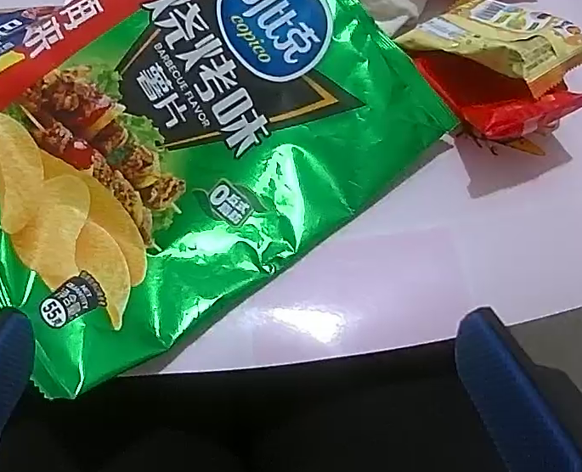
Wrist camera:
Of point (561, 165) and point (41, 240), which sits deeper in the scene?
point (561, 165)

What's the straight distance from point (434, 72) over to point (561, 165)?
0.087 m

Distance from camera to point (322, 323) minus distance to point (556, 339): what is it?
-0.471 m

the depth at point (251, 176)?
0.214 m

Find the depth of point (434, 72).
0.247 m

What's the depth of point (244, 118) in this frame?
0.214 m

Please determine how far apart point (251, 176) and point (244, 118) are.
0.025 m

